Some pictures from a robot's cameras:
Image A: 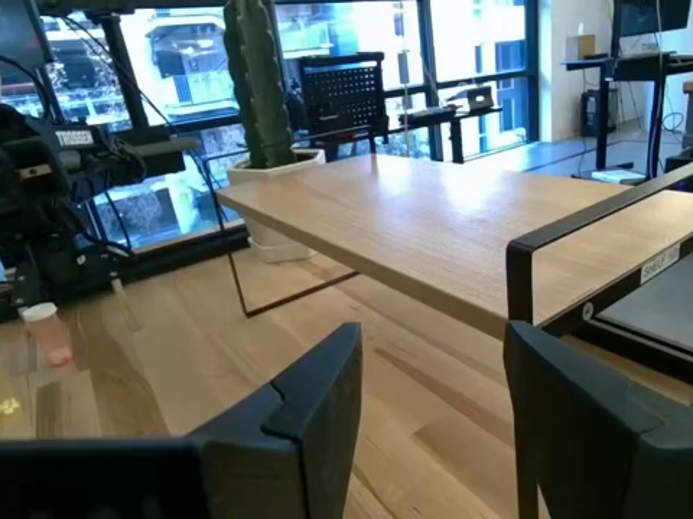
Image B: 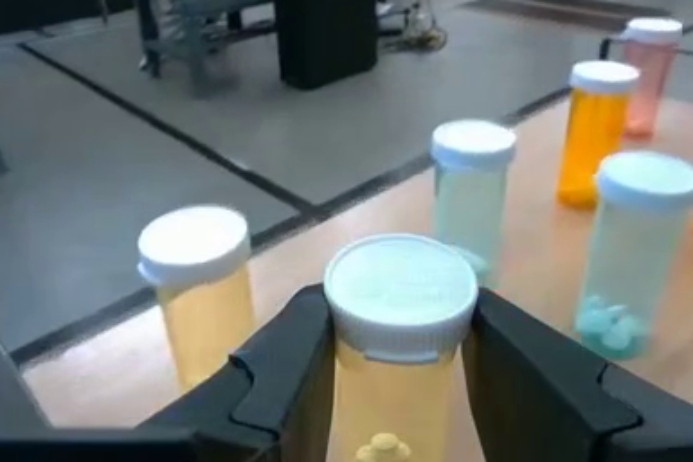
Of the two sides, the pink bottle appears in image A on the left.
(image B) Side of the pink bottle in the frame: right.
